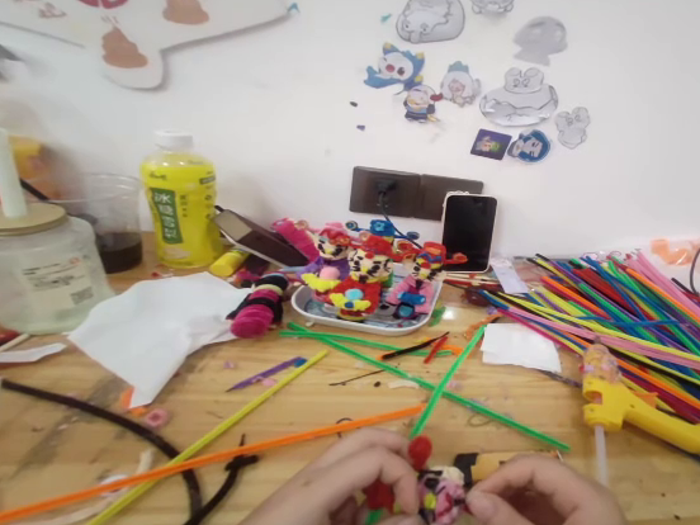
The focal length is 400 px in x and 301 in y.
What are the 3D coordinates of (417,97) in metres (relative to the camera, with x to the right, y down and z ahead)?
(0.075, -0.255, 0.444)

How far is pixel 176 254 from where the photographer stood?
0.553 meters

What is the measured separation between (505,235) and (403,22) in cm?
37.4

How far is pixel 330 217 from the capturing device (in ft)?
1.903

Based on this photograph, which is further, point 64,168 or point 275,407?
point 64,168

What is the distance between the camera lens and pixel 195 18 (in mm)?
432

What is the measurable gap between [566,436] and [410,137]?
1.445ft

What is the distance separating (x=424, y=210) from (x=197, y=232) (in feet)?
0.873

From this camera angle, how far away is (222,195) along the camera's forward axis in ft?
1.944

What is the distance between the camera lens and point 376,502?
0.830 ft

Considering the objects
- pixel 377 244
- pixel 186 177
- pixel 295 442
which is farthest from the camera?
pixel 186 177

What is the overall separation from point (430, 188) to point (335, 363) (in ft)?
0.966

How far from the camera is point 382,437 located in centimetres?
26.6

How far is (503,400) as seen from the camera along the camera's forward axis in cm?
36.1

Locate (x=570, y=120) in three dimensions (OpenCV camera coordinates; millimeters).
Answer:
(266, -233, 424)

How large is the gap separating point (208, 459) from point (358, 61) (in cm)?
48.5

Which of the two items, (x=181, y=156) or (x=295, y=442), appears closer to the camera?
(x=295, y=442)

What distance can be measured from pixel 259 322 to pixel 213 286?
0.110 meters

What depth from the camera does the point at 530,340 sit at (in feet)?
1.358

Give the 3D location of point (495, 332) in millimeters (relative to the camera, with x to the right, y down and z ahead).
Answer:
(155, 101, 425)

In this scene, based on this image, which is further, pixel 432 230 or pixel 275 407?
pixel 432 230

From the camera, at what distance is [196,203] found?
503 millimetres

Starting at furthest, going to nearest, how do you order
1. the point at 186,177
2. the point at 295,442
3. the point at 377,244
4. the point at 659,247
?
the point at 659,247 → the point at 186,177 → the point at 377,244 → the point at 295,442
